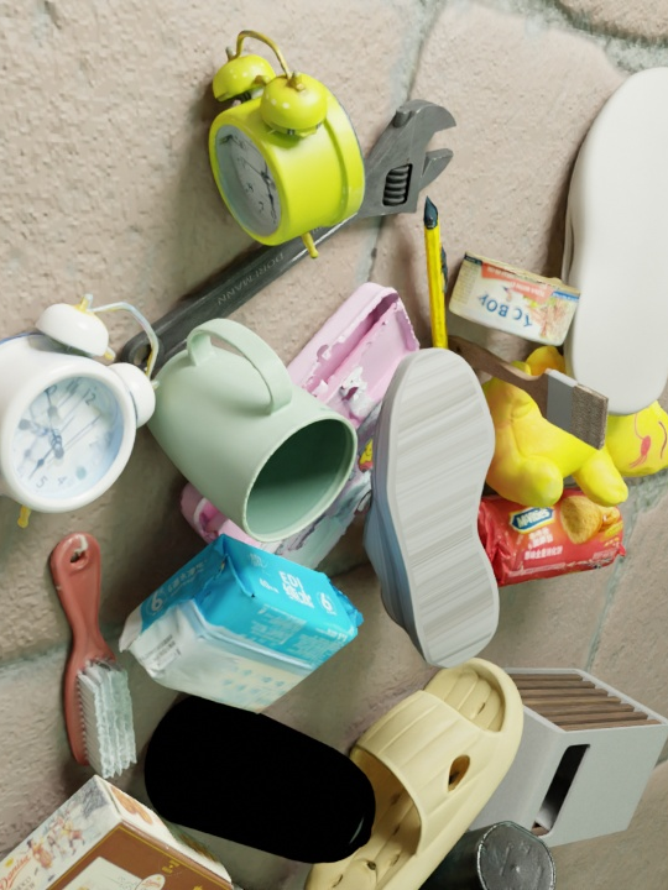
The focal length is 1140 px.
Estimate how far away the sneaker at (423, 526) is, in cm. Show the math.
Opposite edges: (425, 348), (435, 667)
Real size across the view ≈ 22.1 cm
Size in pixels = √((435 − 425)² + (667 − 348)²) = 319 px
Distance from the camera = focal length × real size ÷ size in pixels = 1140 × 22.1 ÷ 319 = 79.0 cm
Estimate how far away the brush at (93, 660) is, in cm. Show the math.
Opposite edges: (76, 532), (105, 778)
Real size across the view ≈ 15.0 cm
Size in pixels = √((105 − 76)² + (778 − 532)²) = 248 px
Distance from the camera = focal length × real size ÷ size in pixels = 1140 × 15.0 ÷ 248 = 69.0 cm
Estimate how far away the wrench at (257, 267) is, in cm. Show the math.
Opposite edges: (157, 365), (451, 113)
Real size across the view ≈ 23.3 cm
Size in pixels = √((451 − 157)² + (365 − 113)²) = 387 px
Distance from the camera = focal length × real size ÷ size in pixels = 1140 × 23.3 ÷ 387 = 68.6 cm
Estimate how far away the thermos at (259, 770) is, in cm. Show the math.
Opposite edges: (146, 746), (374, 818)
Real size across the view ≈ 17.1 cm
Size in pixels = √((374 − 146)² + (818 − 746)²) = 239 px
Distance from the camera = focal length × real size ÷ size in pixels = 1140 × 17.1 ÷ 239 = 81.6 cm
